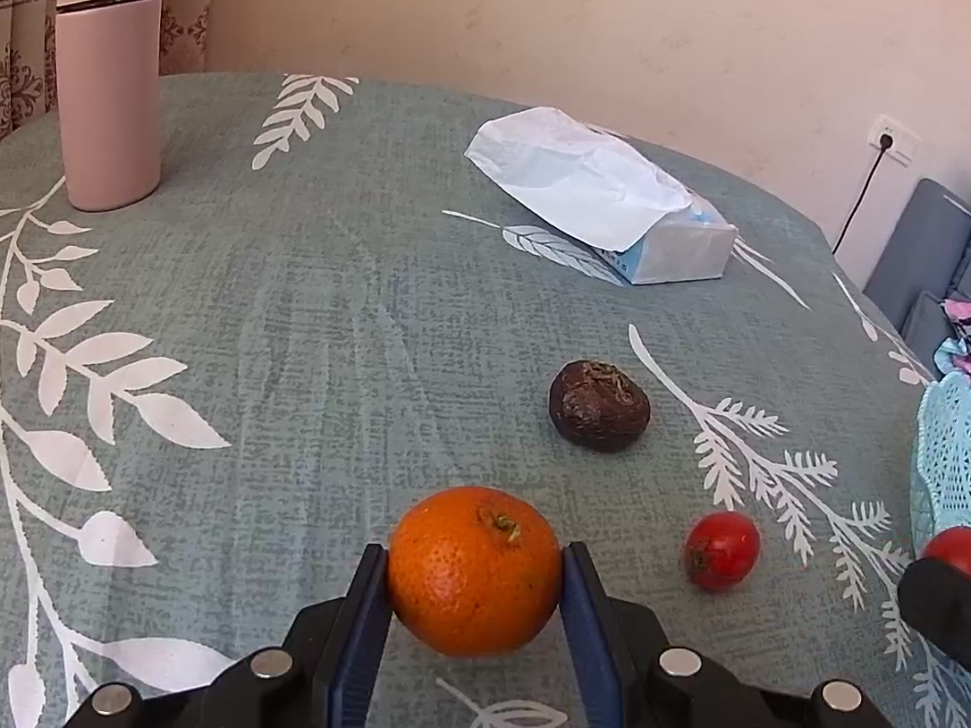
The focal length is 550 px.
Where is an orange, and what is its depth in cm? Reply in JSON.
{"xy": [473, 570], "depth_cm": 10.3}
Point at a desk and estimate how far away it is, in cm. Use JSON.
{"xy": [301, 363], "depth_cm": 20.4}
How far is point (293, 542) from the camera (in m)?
0.153
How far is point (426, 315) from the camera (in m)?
0.238
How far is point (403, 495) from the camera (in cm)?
17.4
